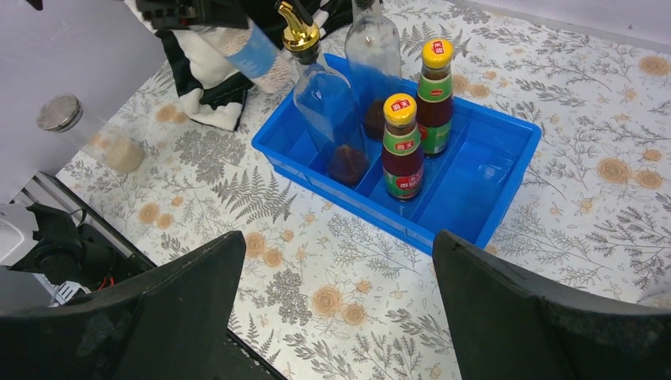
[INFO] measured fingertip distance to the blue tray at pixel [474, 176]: 40.4 centimetres.
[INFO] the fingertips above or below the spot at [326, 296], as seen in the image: Above.
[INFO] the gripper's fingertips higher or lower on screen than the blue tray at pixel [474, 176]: Lower.
